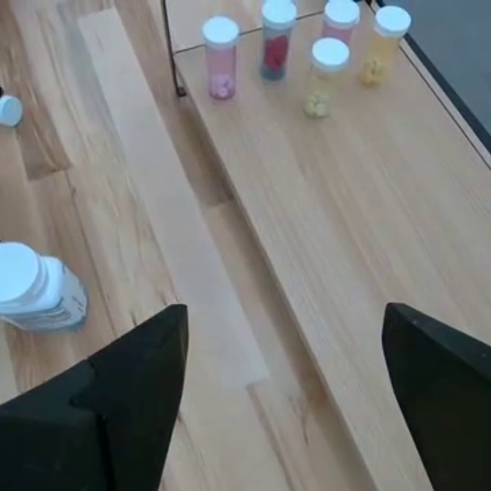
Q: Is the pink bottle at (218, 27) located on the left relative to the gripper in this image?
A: yes
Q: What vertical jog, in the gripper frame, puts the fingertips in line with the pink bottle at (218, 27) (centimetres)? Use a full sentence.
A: The gripper's vertical error to the pink bottle at (218, 27), expressed in its own frame, is 9.3 cm up.
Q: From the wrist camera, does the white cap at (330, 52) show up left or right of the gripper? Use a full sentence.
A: The white cap at (330, 52) is positioned to the gripper's right.
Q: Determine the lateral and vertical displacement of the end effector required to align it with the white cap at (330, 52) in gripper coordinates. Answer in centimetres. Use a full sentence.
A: The sideways and vertical offset from the gripper's axis to the white cap at (330, 52) is 4.7 cm right and 7.5 cm up.
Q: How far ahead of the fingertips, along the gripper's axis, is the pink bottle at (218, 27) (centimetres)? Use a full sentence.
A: Ignoring sideways offset, the pink bottle at (218, 27) is ahead of the fingertips along the gripper's axis by 26.2 cm.
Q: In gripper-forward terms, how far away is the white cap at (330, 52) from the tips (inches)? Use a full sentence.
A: Only counting the approach direction, the white cap at (330, 52) is forward of the fingertip plane by 9.8 in.
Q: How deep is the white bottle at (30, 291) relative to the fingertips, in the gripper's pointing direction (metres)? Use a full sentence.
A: Projected onto the approach axis, the distance from the fingertips to the white bottle at (30, 291) comes to 0.146 m.
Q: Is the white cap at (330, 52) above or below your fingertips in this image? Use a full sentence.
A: In the image, the white cap at (330, 52) is above the fingertips.
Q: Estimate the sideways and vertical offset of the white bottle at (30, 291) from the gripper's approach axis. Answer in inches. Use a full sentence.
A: The sideways and vertical offset from the gripper's axis to the white bottle at (30, 291) is 5.7 in left and 2.5 in down.
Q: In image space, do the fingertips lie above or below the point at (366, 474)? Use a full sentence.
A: In the frame, the fingertips are above the point at (366, 474).
